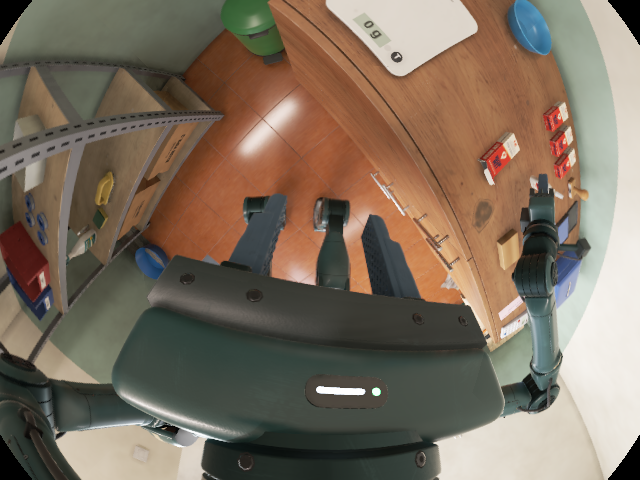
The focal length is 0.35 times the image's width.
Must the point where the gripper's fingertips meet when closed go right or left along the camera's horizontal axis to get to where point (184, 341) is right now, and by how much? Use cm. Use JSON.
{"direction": "left", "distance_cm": 3.5}

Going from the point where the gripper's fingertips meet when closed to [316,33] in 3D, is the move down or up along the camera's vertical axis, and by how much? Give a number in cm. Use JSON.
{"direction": "up", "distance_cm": 28.8}

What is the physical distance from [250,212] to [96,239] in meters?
0.915

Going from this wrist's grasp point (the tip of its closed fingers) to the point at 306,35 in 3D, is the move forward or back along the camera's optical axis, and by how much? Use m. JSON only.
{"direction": "forward", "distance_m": 0.088}

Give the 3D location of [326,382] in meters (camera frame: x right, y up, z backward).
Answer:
(0.001, -0.031, -0.042)

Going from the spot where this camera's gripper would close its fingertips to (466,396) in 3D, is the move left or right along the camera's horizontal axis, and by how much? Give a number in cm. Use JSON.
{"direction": "right", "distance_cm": 3.6}

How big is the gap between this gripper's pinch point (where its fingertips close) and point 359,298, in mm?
92

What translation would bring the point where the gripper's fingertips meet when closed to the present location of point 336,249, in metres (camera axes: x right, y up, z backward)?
(0.050, -0.046, -0.580)

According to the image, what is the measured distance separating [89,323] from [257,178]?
1.446m

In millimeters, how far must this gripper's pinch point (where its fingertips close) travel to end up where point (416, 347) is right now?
110

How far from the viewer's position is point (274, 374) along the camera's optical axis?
0.137ft

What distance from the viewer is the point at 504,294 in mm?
536

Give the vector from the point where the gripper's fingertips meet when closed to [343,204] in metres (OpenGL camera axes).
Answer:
(0.080, 0.111, -0.644)

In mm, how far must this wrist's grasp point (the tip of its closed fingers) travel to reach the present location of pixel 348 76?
262

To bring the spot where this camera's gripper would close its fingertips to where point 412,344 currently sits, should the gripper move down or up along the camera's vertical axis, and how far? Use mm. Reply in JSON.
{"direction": "down", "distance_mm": 45}

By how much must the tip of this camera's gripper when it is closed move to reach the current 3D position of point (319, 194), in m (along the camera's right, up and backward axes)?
(-0.007, 0.238, -1.092)

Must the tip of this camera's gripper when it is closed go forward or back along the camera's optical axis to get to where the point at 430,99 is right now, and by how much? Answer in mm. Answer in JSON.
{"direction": "forward", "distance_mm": 133}

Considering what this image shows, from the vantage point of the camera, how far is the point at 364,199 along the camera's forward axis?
126.8 cm

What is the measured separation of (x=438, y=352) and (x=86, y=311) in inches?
69.31

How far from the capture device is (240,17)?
48.0cm
